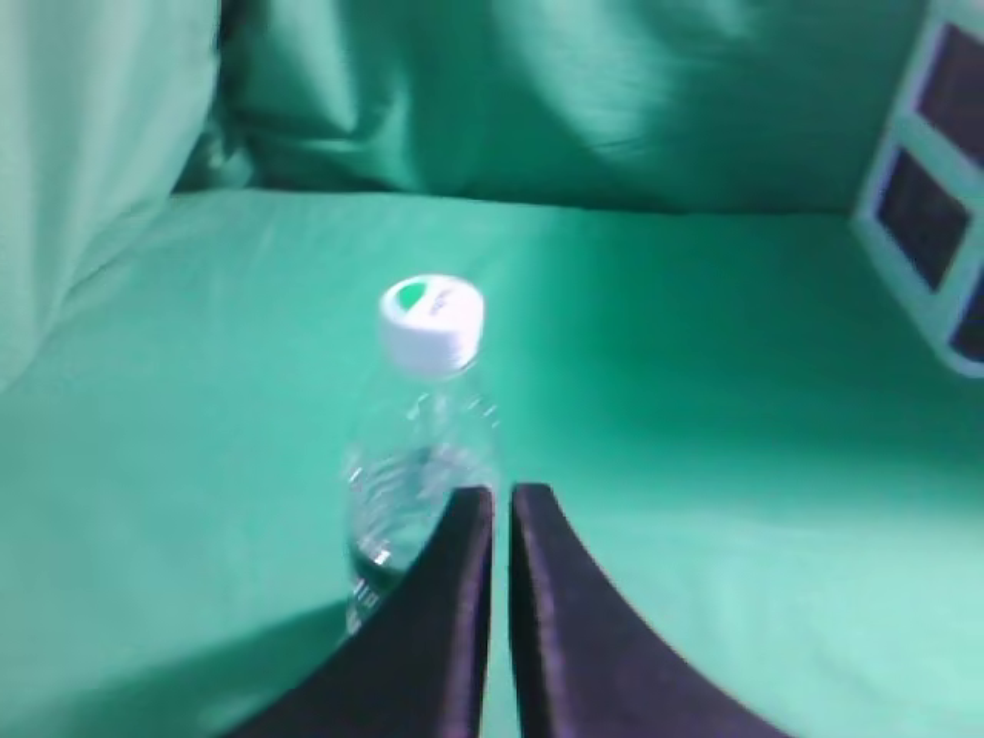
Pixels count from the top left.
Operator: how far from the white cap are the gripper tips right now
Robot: roughly 4.1 inches
